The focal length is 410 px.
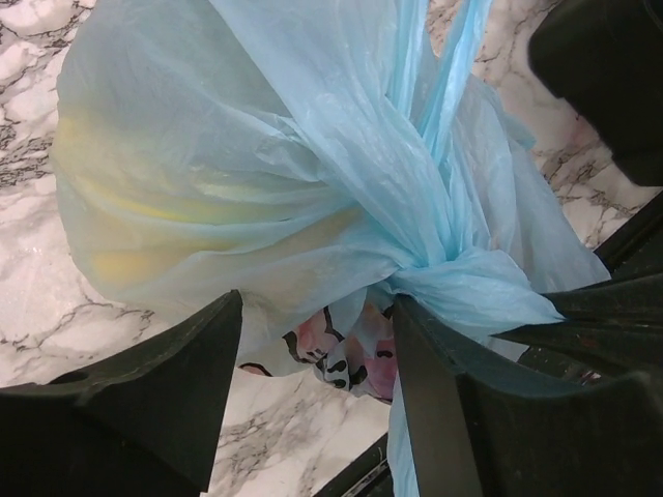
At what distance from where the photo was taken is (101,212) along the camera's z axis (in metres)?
0.163

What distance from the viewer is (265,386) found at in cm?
28.7

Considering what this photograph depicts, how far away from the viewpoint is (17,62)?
238 millimetres

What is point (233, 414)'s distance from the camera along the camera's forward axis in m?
0.102

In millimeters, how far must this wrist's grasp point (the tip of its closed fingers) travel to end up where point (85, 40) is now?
131

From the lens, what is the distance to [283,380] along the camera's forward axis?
0.290 metres

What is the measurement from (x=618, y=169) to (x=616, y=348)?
313mm

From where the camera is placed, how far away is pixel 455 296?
5.20 inches

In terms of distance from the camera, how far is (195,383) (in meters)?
0.074

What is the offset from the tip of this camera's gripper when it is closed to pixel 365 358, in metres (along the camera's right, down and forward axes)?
(0.018, 0.021, 0.004)

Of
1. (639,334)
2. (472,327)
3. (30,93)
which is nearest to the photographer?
(639,334)

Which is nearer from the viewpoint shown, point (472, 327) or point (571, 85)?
point (472, 327)

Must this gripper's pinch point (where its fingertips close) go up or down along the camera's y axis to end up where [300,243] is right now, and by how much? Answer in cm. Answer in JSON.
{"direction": "up", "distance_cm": 2.2}

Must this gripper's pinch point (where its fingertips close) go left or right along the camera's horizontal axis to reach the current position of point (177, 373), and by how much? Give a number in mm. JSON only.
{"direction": "left", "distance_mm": 24}

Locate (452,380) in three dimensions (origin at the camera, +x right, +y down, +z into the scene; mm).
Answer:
(22, 23, 74)

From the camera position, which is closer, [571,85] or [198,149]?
[198,149]

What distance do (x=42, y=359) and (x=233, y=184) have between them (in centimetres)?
20.6

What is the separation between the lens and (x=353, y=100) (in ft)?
0.418

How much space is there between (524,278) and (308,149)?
0.275ft

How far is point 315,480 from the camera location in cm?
30.2

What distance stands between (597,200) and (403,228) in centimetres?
30.7

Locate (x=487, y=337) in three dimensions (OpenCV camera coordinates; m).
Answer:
(0.053, 0.029, 0.139)

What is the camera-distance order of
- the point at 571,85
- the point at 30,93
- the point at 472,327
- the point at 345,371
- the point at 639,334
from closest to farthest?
the point at 639,334 → the point at 472,327 → the point at 345,371 → the point at 30,93 → the point at 571,85

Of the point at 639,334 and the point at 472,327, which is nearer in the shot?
the point at 639,334

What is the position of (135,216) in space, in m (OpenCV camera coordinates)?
(-0.076, -0.014, 0.154)
